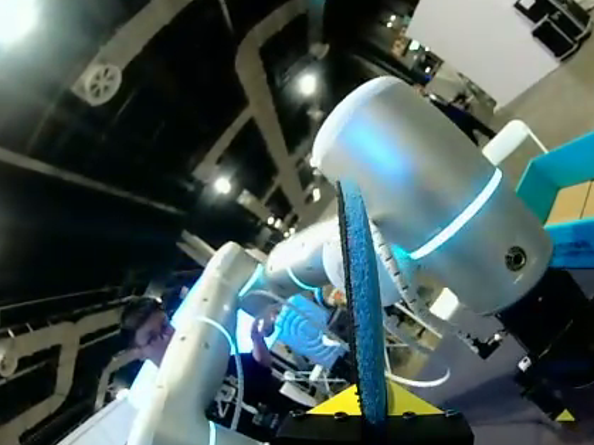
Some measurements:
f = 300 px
How far off is point (245, 125) from point (498, 115) (meters)?
Close to 5.47m.
How much farther into the scene does point (245, 125) lie than point (318, 355) (meters)?
Point (245, 125) is farther by 3.64m.
When you look at this photo, can you tell me which of the two, point (506, 339) or point (284, 163), is positioned farther away from the camera that took it?
Point (284, 163), I'd say.
